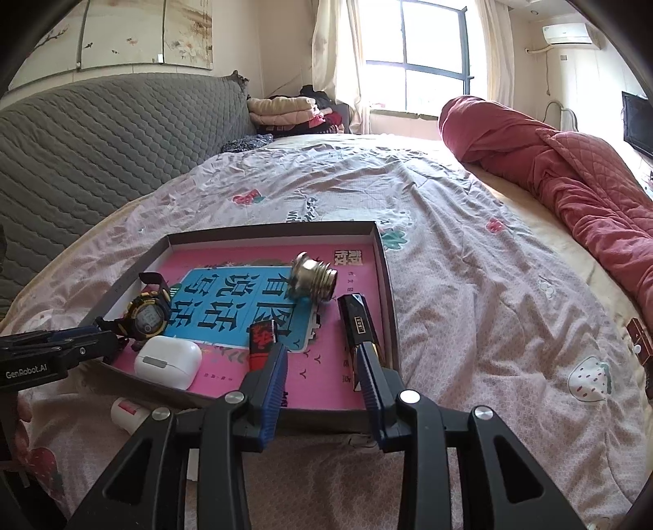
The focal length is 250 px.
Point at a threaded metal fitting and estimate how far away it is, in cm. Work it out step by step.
Position in the image: (312, 279)
Edge pixels: (291, 272), (335, 285)
Apparent size = √((335 - 291)² + (285 - 272)²) = 46 px
True size ≈ 3.9 cm
Depth = focal length · true size / apparent size = 250 · 3.9 / 46 = 21.2 cm
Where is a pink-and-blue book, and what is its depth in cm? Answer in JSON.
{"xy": [229, 301], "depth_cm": 23.2}
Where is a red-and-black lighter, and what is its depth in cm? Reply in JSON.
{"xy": [261, 340], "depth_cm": 17.9}
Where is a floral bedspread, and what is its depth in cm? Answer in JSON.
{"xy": [469, 285], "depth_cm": 23.6}
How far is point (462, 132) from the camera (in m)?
0.69
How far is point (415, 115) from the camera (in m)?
2.19
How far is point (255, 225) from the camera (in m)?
0.31
